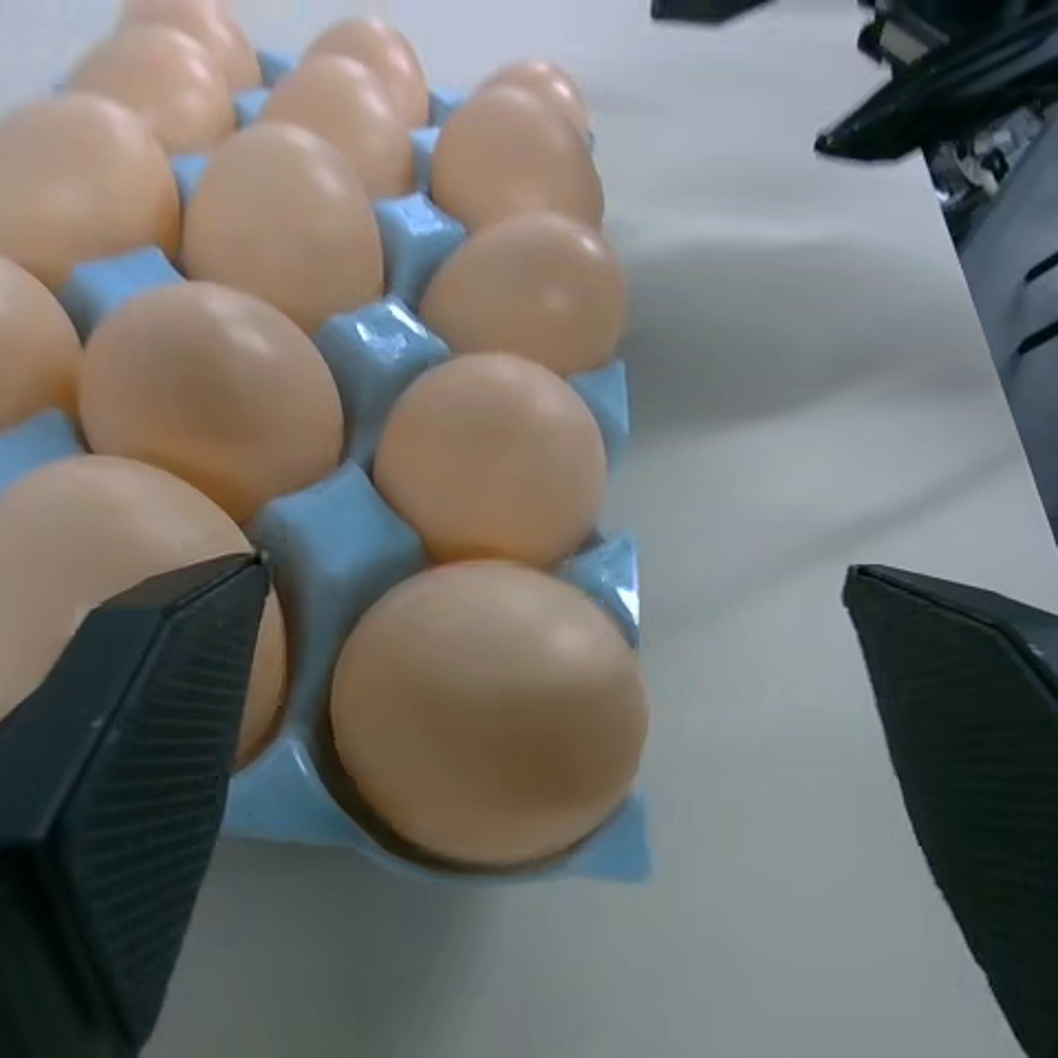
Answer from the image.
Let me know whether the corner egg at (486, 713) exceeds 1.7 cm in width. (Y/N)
Y.
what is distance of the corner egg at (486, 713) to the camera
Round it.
0.11 m.
